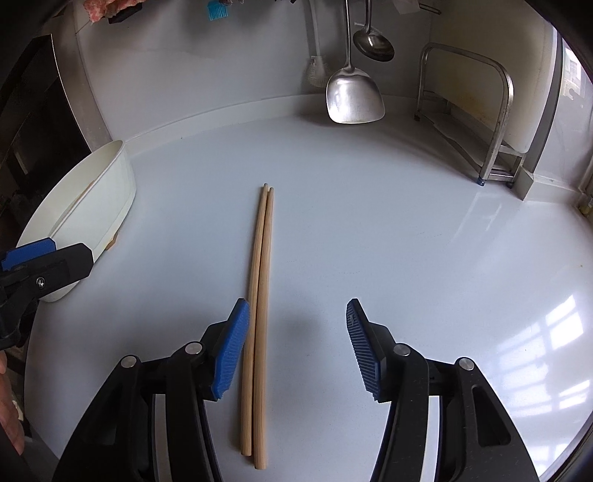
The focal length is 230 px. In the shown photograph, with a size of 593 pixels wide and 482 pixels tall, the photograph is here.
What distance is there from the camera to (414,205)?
0.203 m

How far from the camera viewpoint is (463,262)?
0.159 m

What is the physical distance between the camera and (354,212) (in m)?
0.203

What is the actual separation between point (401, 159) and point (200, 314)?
0.925 feet

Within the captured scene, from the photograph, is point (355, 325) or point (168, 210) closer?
point (355, 325)

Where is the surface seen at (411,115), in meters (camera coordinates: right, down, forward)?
(0.228, -0.273, 0.353)

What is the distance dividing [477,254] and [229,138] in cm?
38.1

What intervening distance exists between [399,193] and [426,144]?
0.503ft

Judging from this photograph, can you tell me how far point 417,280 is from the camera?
155 millimetres

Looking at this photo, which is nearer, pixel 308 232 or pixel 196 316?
pixel 196 316

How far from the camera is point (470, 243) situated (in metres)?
0.169

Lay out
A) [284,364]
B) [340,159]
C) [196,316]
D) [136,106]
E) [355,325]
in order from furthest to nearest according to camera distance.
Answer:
[136,106] → [340,159] → [196,316] → [284,364] → [355,325]

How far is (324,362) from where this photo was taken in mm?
129

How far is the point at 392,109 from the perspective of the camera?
0.351 meters

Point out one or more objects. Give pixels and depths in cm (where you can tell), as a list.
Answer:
- ladle [372, 44]
- steel spatula [352, 96]: 28.0 cm
- metal rack [481, 122]

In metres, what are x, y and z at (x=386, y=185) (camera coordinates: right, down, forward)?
(0.096, -0.071, 0.223)

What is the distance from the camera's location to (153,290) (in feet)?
0.564

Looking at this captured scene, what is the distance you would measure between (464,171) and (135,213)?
0.448 metres
